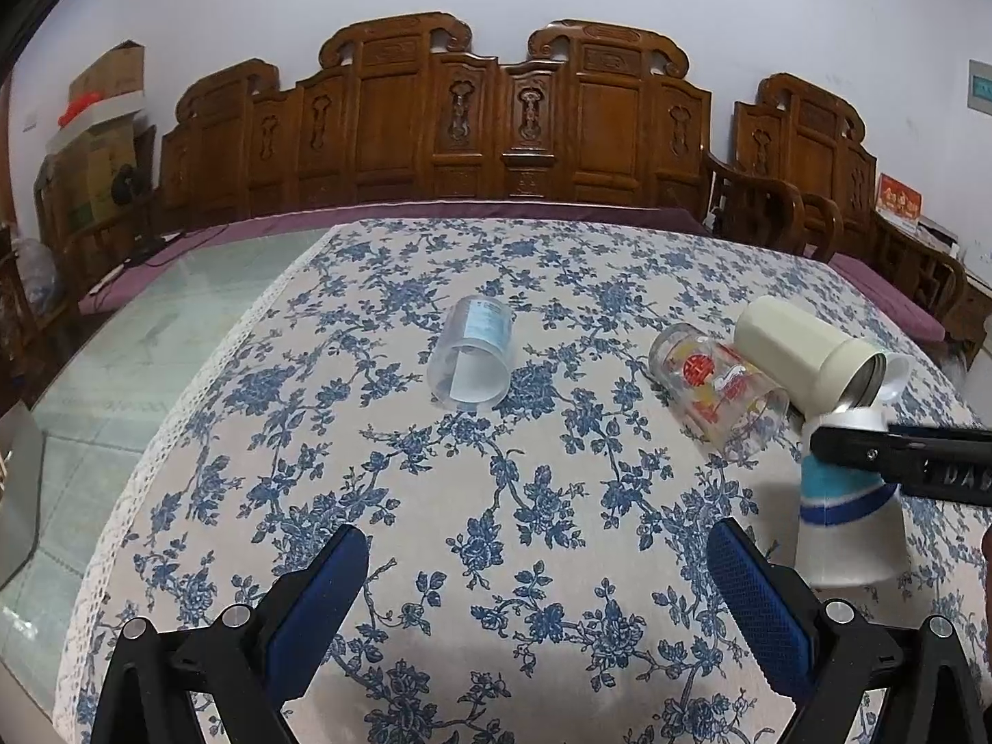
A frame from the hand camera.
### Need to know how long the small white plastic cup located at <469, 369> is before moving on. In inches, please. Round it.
About 4 inches, I think.

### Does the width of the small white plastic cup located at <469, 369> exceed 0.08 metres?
No.

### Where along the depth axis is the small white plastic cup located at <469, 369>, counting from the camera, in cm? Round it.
That's 30 centimetres.

